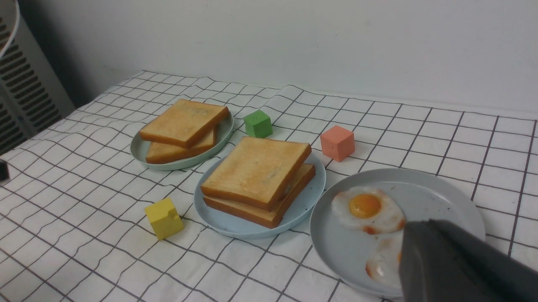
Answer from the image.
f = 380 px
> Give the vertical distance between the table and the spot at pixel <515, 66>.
2.8 inches
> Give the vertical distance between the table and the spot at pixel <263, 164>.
1.8 inches
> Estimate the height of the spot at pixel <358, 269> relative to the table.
0.0 inches
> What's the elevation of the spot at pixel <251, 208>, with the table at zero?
0.8 inches
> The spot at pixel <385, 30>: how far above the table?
4.8 inches
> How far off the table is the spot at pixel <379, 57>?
3.0 inches
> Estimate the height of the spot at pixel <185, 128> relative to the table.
1.5 inches
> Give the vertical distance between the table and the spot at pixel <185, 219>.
0.0 inches
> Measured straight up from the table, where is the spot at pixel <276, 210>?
0.8 inches
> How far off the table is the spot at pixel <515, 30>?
4.9 inches
